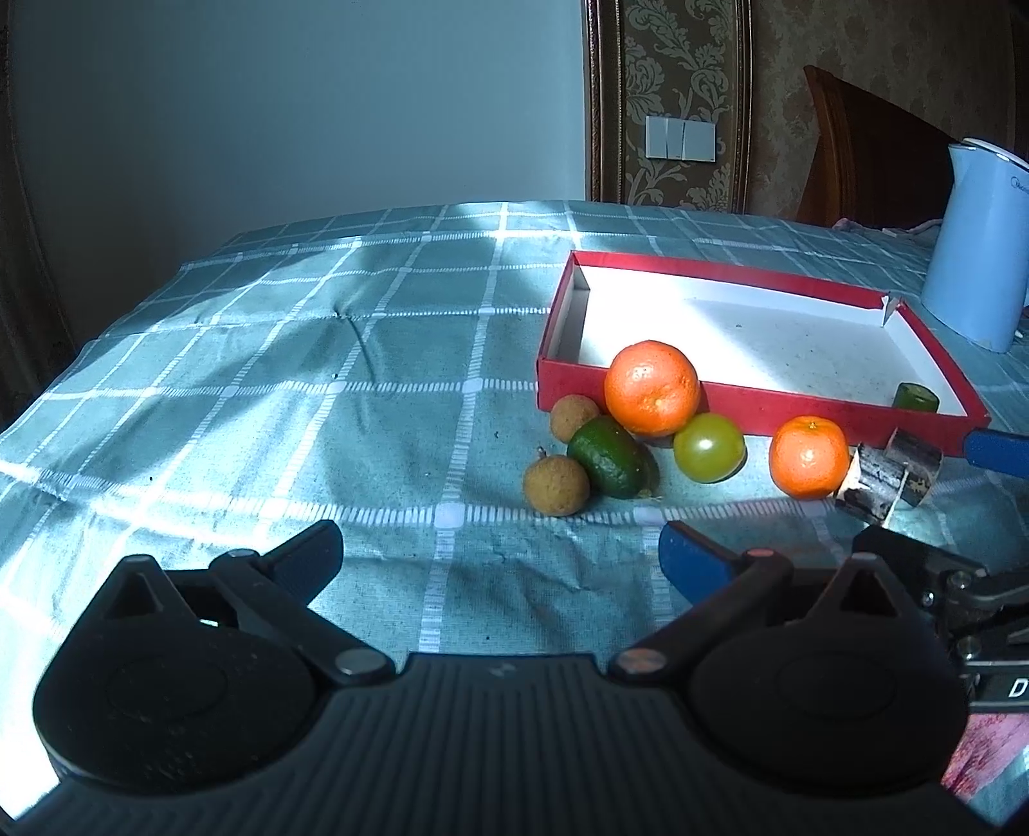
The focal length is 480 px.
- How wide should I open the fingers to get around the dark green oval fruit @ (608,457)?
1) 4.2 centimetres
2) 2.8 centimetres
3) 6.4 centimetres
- 2
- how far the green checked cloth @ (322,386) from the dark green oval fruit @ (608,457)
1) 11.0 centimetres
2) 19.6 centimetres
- 2
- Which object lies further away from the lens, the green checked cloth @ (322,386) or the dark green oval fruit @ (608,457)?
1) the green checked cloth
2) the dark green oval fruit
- 1
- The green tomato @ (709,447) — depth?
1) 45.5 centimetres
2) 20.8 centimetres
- 2
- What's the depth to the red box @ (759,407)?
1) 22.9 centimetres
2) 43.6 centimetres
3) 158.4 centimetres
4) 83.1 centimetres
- 1
